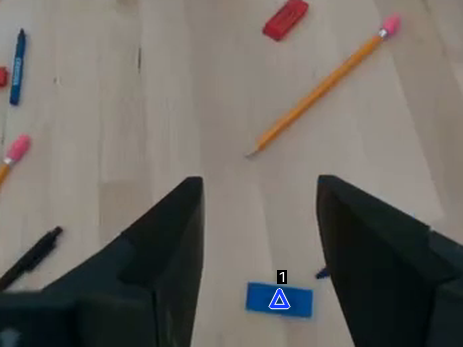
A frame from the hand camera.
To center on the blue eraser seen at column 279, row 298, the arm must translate right.
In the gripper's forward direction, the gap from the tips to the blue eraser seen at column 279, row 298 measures 6.5 in.
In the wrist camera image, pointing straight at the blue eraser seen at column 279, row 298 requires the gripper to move down.
